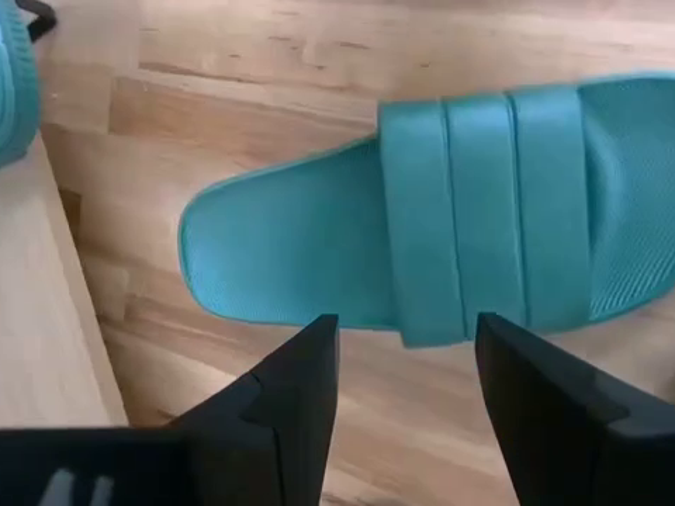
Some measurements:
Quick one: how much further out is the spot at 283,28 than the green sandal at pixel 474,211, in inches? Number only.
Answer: 3.6
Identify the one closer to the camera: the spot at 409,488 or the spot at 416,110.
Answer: spot at 416,110
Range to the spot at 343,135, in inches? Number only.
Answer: 9.7
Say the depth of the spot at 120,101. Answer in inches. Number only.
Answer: 12.2
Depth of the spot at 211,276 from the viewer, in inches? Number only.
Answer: 10.0
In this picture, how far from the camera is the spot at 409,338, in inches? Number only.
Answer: 7.1
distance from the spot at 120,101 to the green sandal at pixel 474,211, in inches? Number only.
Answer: 10.1
